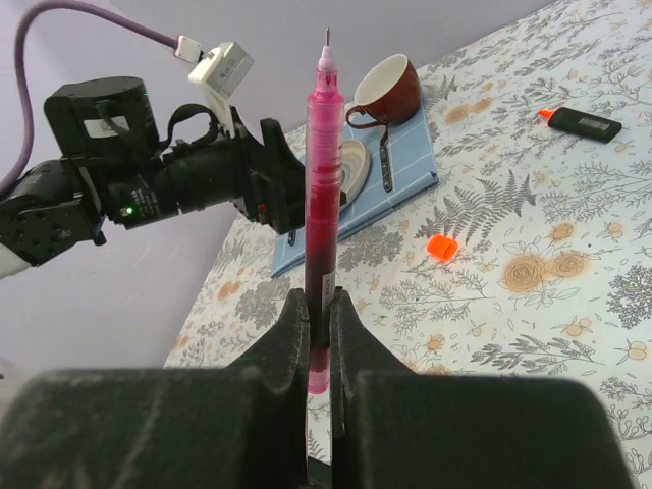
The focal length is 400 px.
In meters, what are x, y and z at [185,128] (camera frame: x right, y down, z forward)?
(-0.349, -0.298, 0.989)

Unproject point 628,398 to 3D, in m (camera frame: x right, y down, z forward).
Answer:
(0.227, 0.113, 0.298)

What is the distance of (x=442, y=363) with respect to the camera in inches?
16.43

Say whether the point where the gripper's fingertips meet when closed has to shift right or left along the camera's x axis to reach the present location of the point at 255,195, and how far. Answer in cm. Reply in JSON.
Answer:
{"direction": "left", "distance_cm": 6.3}

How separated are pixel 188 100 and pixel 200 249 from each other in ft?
1.235

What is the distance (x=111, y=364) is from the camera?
830 mm

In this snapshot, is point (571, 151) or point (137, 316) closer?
point (571, 151)

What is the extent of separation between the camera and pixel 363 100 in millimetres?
701

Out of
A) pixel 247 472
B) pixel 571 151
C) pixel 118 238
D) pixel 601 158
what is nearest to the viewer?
pixel 247 472

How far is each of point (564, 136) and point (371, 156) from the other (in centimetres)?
32.5

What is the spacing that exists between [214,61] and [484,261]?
13.36 inches

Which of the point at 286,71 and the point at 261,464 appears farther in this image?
the point at 286,71

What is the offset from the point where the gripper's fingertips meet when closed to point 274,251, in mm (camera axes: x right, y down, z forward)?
(-99, -15, 625)

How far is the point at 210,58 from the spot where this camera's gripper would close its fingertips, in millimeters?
272

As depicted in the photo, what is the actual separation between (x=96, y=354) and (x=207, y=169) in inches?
25.85

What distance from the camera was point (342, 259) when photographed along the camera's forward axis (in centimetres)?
62.8

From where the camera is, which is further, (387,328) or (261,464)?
(387,328)

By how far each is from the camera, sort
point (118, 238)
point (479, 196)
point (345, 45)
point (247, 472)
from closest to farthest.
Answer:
1. point (247, 472)
2. point (479, 196)
3. point (345, 45)
4. point (118, 238)

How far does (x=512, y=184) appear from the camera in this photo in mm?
475

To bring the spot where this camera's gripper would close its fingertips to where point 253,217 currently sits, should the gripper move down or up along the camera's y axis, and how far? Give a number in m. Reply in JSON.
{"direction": "up", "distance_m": 0.048}

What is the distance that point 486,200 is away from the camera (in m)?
0.491

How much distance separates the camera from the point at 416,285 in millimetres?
496

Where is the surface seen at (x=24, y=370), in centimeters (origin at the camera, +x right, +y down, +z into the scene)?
(-55.4, 22.3, 72.7)

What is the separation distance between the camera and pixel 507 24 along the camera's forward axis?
2.145 feet

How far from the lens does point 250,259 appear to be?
0.843m

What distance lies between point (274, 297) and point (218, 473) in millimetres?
678

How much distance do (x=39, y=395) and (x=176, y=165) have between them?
336 millimetres
